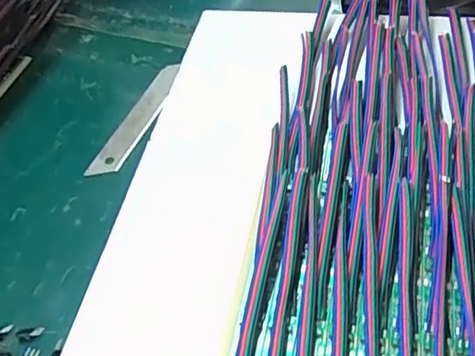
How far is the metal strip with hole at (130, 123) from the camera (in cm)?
34.9
